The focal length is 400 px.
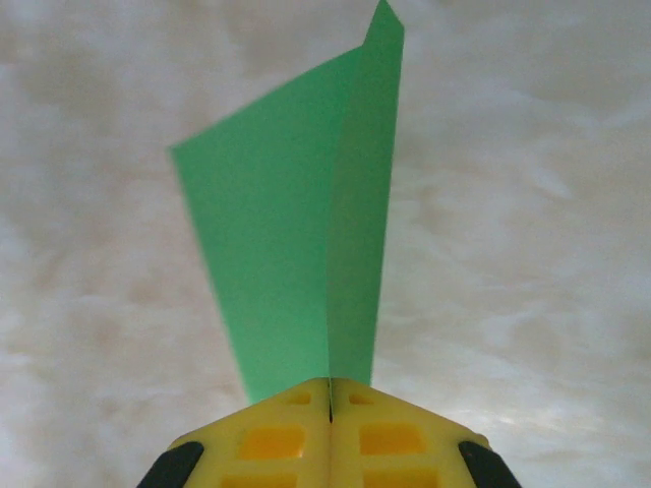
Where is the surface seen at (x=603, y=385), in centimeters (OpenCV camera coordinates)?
(11.6, 5.7, 16.4)

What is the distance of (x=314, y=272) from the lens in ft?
0.654

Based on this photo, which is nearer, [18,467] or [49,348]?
[49,348]

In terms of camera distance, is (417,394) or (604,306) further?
(417,394)

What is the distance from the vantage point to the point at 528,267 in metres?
0.166

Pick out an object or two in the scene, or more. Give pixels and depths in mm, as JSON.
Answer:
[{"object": "narrow bright green paper plane", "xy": [305, 254], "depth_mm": 199}]

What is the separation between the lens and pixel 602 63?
0.482 feet

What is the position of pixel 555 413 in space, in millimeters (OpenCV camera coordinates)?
(100, 72, 172)

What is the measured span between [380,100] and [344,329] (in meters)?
0.109

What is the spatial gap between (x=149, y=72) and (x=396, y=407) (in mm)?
211

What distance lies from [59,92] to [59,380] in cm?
18.9

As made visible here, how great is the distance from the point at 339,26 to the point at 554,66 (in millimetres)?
90

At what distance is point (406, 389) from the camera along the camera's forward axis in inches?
7.57

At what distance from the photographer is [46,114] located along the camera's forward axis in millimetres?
237

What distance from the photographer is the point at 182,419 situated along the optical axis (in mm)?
241

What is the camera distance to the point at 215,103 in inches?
7.88

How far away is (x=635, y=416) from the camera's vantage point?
16.2 cm

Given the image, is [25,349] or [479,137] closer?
[479,137]
